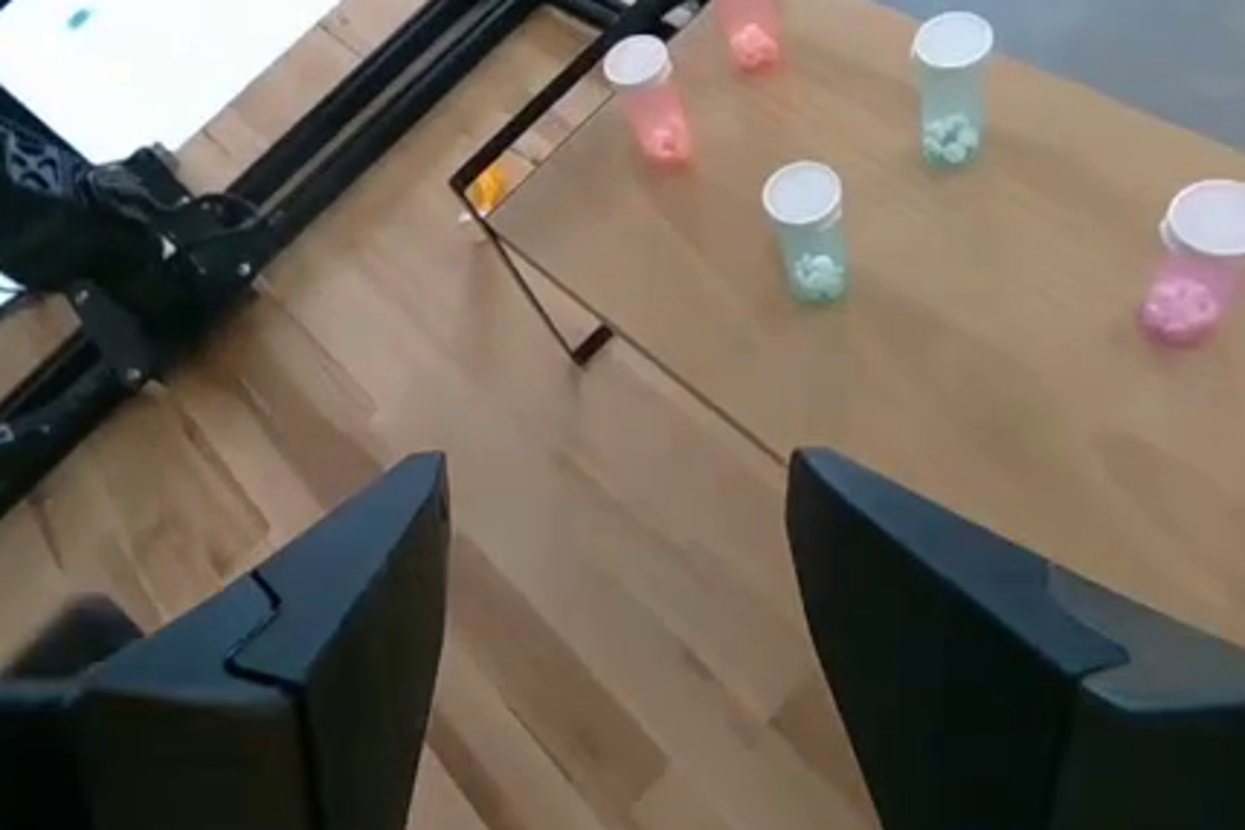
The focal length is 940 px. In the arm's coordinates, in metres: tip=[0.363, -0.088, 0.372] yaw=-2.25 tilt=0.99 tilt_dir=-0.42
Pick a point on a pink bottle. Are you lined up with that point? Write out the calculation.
Pink bottle: at (1194, 262)
Spot straight below the gripper: (855, 767)
Offset right in the image ≈ 0.126 m
Offset up in the image ≈ 0.125 m
Image right, in the arm's axes = (cos(yaw), sin(yaw)) = (cos(-2.25), sin(-2.25)) = (-0.628, -0.778)
Image up, in the arm's axes = (-sin(yaw), cos(yaw)) = (0.778, -0.628)
Move = offset right × image right + offset up × image up = 0.126 × (-0.628, -0.778) + 0.125 × (0.778, -0.628) = (0.018, -0.177) m
Goal = tip + move = (0.363, -0.088) + (0.018, -0.177) = (0.381, -0.265) m
Length of the move = √(0.018² + (-0.177)²) = 0.178 m
Lined up (within 0.02 m)? 0.178 ≥ 0.02, so no
